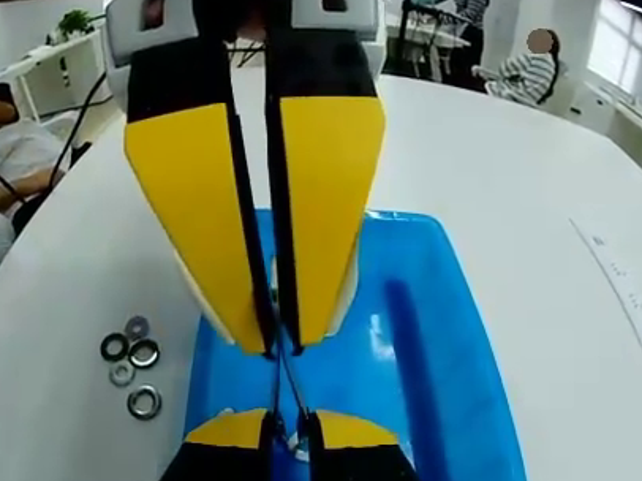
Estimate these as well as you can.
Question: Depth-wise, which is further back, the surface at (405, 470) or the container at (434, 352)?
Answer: the container at (434, 352)

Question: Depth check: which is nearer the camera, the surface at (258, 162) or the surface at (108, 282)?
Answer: the surface at (108, 282)

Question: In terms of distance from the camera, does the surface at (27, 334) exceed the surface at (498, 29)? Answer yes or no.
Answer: no

